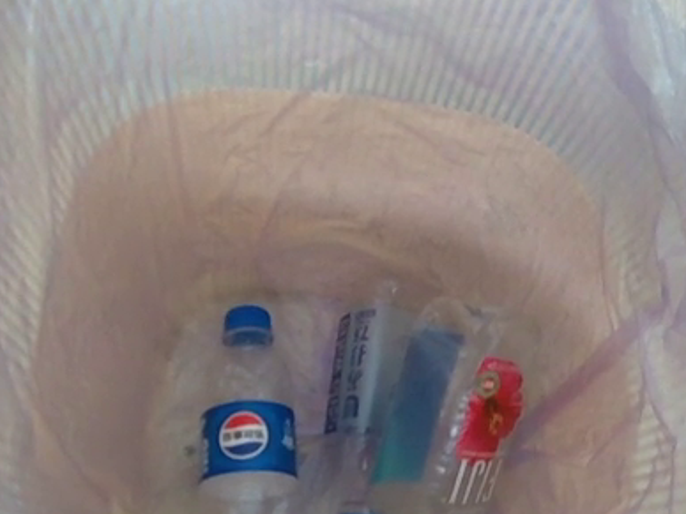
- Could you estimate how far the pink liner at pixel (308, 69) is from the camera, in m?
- ~0.292 metres
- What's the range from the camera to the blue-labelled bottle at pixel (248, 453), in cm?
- ~37.1 centimetres
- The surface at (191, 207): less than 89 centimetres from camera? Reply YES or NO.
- YES
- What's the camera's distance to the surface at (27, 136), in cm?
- ~22.7 centimetres
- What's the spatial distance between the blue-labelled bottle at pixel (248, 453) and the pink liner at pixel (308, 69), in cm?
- ~20.3 centimetres
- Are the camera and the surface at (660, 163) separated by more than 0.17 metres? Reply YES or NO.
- YES
